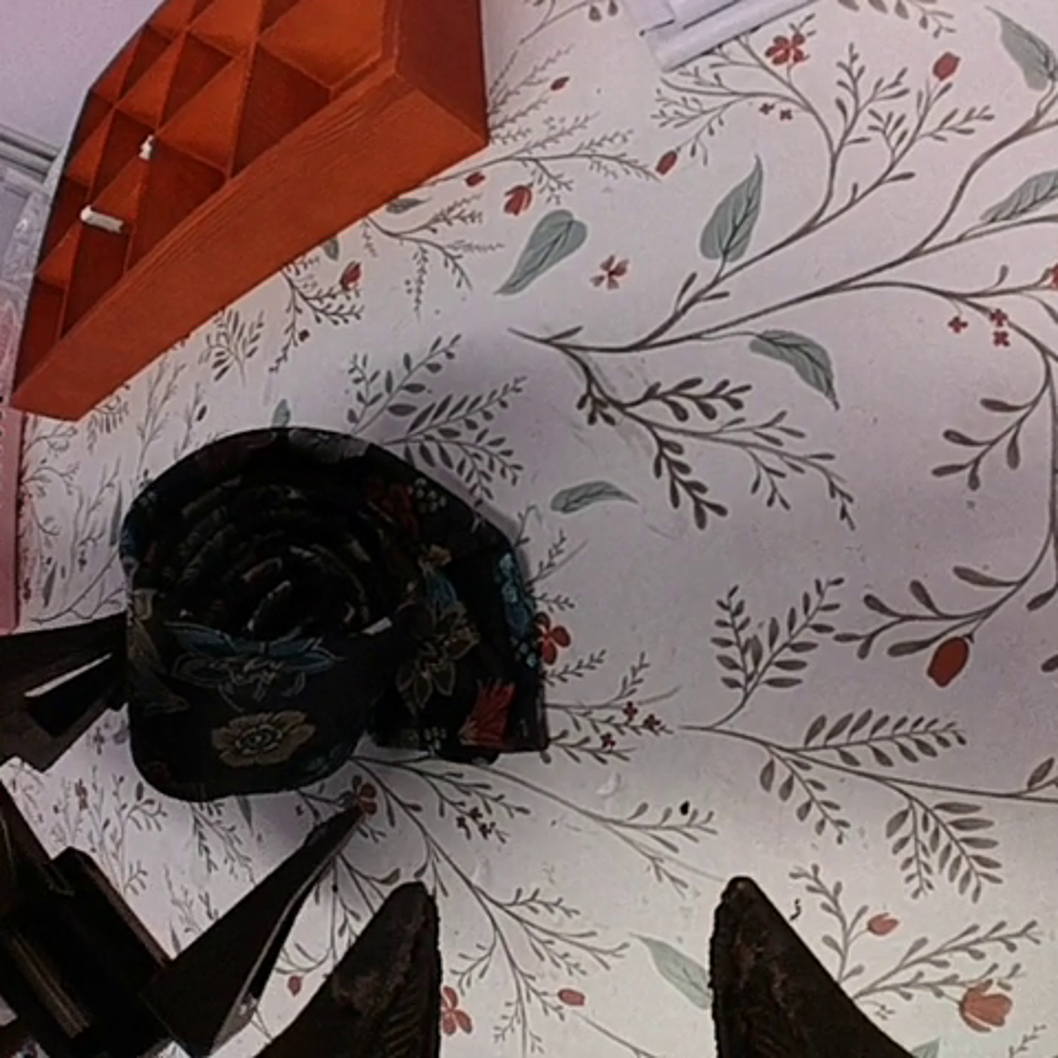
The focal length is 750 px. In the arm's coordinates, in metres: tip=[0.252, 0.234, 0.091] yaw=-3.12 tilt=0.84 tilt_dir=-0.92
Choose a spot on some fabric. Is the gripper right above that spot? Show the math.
Fabric: pixel (322, 600)
Going straight down, the gripper lands at: (767, 808)
Gap right in the image ~ -0.110 m
Gap up in the image ~ 0.054 m
Image right, in the arm's axes = (cos(yaw), sin(yaw)) = (cos(-3.12), sin(-3.12)) = (-1.000, -0.022)
Image up, in the arm's axes = (-sin(yaw), cos(yaw)) = (0.022, -1.000)
Move = gap right * image right + gap up * image up = -0.110 * (-1.000, -0.022) + 0.054 * (0.022, -1.000) = (0.111, -0.052) m
Goal = tip + move = (0.252, 0.234) + (0.111, -0.052) = (0.363, 0.182) m
Length of the move = sqrt(0.111**2 + (-0.052)**2) = 0.123 m
Lined up (within 0.02 m)? 0.123 >= 0.02, so no
